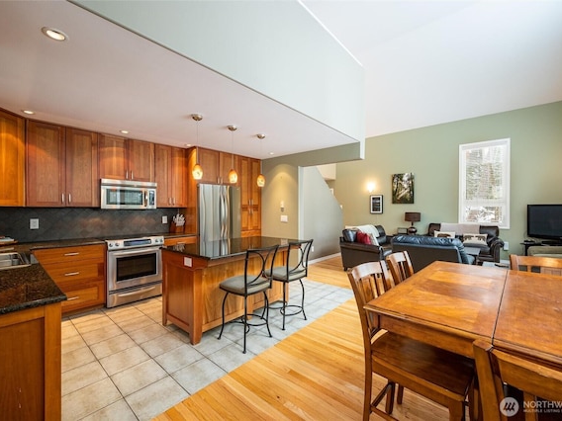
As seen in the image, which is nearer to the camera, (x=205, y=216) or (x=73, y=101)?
(x=73, y=101)

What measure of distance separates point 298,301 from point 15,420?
2.93 metres

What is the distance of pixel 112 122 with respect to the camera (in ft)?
9.95

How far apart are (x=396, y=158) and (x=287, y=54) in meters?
6.17

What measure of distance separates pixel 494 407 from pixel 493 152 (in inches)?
292

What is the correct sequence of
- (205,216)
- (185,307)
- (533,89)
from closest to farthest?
(185,307) < (205,216) < (533,89)

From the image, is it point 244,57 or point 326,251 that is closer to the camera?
point 244,57

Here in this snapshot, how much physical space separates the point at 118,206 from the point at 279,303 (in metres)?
2.68

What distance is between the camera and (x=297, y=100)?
106 inches

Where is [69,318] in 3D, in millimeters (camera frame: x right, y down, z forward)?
(-2524, 1295, 2960)

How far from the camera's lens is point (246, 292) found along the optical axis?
7.85 feet

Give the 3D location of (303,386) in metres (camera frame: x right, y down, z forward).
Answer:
(0.16, 1.31, 1.89)

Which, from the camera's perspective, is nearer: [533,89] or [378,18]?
[378,18]

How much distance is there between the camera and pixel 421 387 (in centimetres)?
125

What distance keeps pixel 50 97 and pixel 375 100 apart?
5778 mm

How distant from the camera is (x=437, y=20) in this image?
11.5ft

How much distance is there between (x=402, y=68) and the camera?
15.2ft

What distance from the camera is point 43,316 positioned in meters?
1.17

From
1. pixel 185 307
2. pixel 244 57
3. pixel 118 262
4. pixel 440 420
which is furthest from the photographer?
pixel 118 262

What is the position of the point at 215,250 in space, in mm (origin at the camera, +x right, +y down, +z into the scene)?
(-667, 406, 2546)

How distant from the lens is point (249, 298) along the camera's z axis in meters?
3.03

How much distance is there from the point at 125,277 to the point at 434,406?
3514mm

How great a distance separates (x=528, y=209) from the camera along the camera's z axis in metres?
5.73
